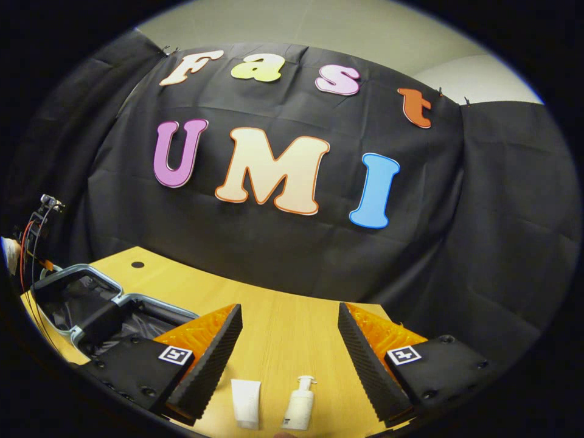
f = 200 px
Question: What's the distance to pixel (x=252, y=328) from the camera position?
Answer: It's roughly 44.5 cm from the lens.

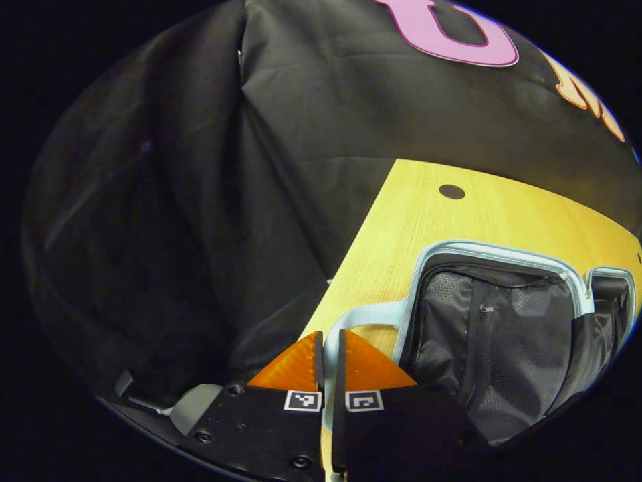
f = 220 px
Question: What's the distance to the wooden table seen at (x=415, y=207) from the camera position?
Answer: It's roughly 33.8 cm from the lens.

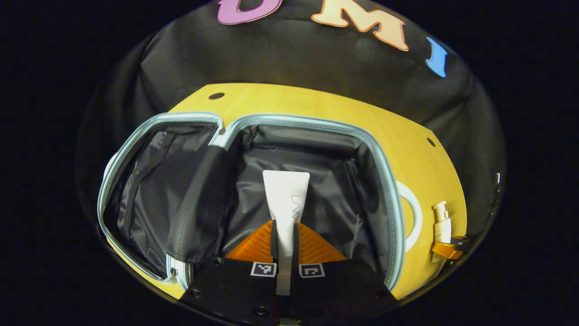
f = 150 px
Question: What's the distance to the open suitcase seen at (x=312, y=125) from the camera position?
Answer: It's roughly 20.2 cm from the lens.

